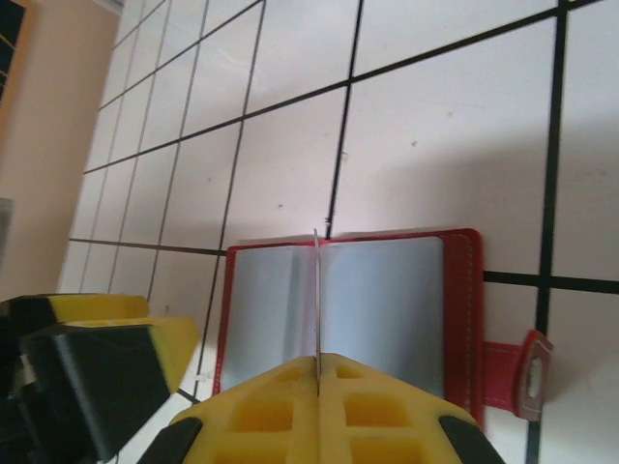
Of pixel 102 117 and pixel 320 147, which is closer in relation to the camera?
pixel 320 147

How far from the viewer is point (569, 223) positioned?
12.4cm

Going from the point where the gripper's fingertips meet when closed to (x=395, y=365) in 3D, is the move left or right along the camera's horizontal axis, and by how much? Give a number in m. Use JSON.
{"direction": "right", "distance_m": 0.034}

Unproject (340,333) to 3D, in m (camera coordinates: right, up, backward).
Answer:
(0.015, -0.046, -0.180)

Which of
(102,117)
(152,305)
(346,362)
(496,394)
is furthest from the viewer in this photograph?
(102,117)

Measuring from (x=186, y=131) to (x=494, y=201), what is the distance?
28.2cm

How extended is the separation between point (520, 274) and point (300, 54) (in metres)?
0.190

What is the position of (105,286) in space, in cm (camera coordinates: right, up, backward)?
(-22.1, -5.5, -41.3)

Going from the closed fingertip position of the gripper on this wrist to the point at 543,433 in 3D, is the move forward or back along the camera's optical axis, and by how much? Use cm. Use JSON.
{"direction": "forward", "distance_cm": 2.5}

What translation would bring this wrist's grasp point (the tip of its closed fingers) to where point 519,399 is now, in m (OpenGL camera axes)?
(0.065, -0.018, -0.027)

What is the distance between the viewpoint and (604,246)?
0.117m

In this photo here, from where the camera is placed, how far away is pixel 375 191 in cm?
18.2

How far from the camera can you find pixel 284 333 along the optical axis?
0.204 meters

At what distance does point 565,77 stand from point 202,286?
23.7 cm

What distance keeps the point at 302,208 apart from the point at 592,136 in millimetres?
135

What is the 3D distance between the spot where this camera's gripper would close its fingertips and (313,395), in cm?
2.3

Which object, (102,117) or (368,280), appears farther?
(102,117)

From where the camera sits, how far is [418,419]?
0.062m

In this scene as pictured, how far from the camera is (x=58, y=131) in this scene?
1.940 feet

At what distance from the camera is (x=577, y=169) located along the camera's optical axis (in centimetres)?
12.6

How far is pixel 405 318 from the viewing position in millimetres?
159

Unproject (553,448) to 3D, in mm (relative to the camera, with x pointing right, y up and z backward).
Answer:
(75, -65, -116)

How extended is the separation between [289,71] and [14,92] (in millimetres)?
537

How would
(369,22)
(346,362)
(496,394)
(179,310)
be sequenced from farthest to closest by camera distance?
(179,310), (369,22), (496,394), (346,362)

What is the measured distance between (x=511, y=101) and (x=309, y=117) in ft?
0.376

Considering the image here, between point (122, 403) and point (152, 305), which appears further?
point (152, 305)

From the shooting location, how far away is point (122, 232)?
40.9 cm
